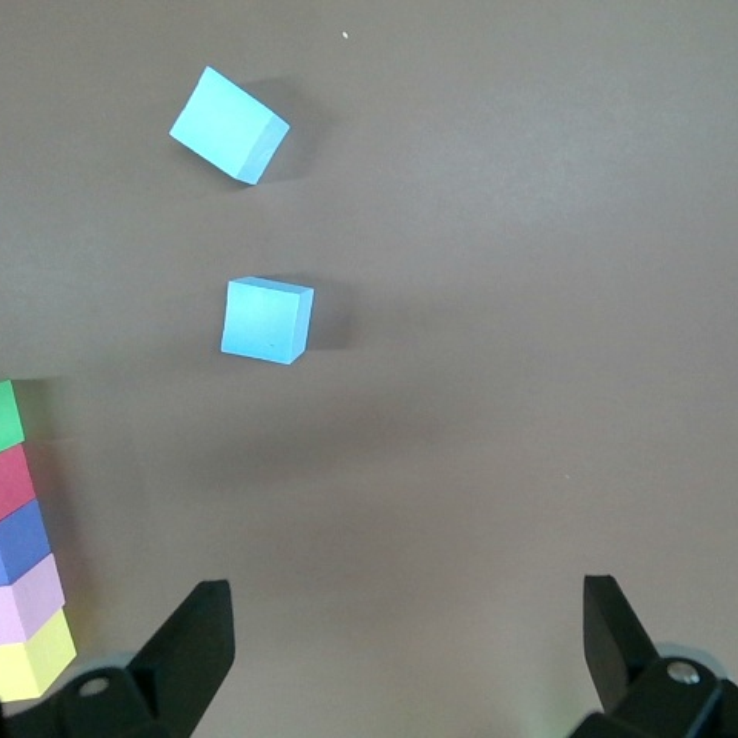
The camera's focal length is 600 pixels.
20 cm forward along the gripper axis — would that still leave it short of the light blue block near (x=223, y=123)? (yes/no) Yes.
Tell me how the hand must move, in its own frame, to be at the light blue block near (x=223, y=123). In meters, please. The fingertips will meet the light blue block near (x=223, y=123) after a gripper-frame move of 0.161 m to the left, 0.217 m up and 0.326 m forward.
